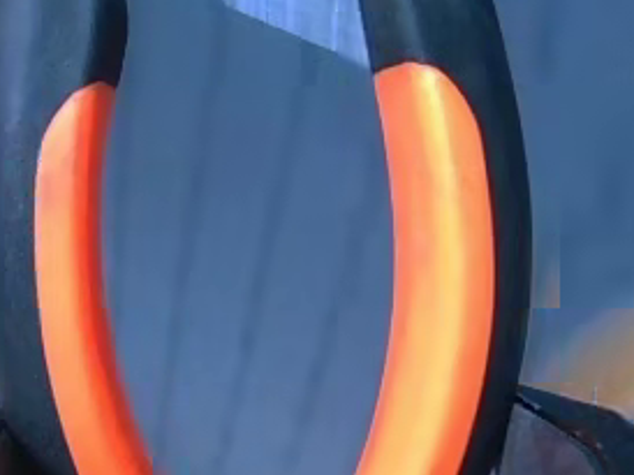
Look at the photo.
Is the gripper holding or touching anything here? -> I can't make out a gripper clearly enough to say that it is holding or touching anything.
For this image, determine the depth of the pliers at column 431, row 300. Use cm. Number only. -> 9
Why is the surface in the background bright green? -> It isn't green; it's bluish grey.
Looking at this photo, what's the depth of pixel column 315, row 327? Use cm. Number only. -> 26
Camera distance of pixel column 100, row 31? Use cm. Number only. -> 9
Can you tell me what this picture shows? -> It is a close-up of two curved black and orange parts that look like tool handles, in front of a bluish-grey surface with faint darker lines.
